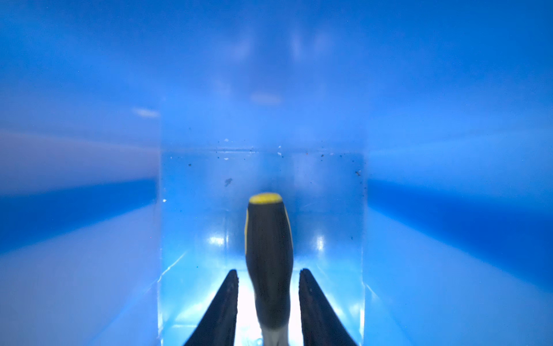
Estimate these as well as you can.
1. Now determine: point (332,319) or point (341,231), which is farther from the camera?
Point (341,231).
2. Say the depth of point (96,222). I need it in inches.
3.1 in.
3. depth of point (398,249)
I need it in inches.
3.6 in.
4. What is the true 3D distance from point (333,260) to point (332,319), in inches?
2.5 in.
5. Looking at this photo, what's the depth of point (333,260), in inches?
4.9 in.
